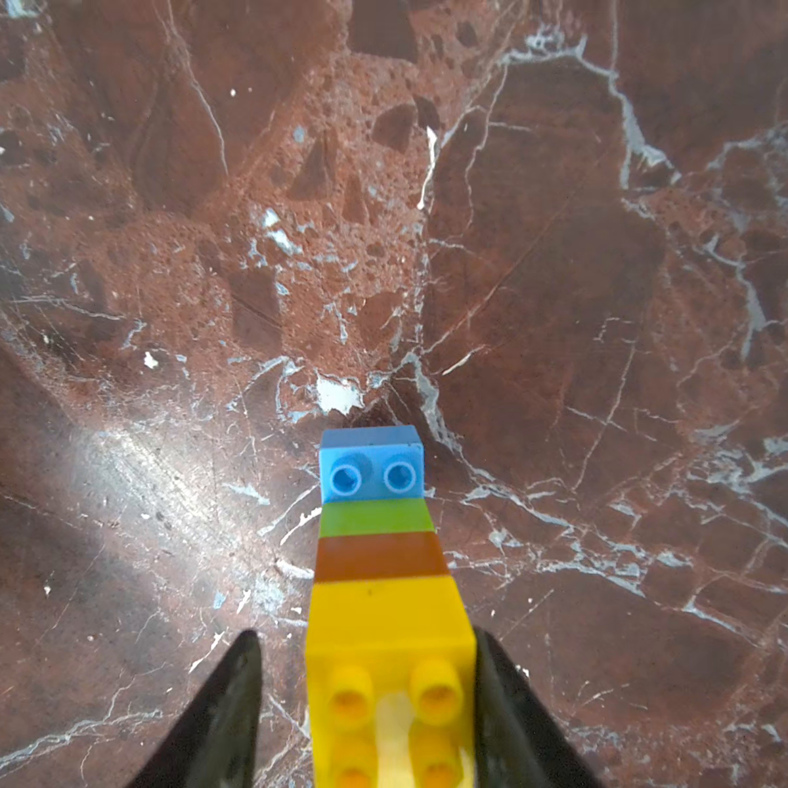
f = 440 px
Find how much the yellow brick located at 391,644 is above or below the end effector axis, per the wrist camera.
1.3cm up
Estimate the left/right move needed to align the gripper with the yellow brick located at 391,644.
0.5cm to the right
